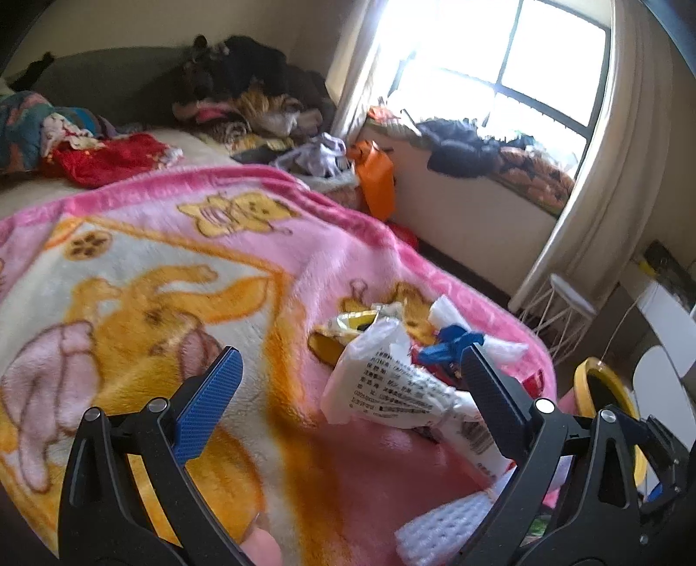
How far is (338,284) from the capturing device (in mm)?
333

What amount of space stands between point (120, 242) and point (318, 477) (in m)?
0.384

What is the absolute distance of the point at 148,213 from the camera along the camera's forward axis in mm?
356

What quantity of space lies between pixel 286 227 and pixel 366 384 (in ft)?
1.100

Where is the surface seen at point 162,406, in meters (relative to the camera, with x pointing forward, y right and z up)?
(0.061, -0.058, -0.040)

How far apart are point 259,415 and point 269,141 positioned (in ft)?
5.260

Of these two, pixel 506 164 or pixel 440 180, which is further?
pixel 440 180

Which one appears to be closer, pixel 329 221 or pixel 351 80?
pixel 329 221

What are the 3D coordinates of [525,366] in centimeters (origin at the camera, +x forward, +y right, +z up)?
(30.8, 25.4, -12.8)

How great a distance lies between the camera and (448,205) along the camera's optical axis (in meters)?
1.484

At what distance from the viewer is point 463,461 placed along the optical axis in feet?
0.550

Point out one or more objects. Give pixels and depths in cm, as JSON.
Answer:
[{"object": "white printed plastic bag", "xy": [387, 383], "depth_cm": 15.2}]

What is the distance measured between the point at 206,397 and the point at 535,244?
1.589 metres

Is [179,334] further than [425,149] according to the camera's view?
No

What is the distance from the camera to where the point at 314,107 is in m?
1.513

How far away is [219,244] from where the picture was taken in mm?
336

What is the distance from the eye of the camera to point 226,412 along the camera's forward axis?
160mm

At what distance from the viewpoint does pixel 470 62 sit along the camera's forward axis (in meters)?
1.544
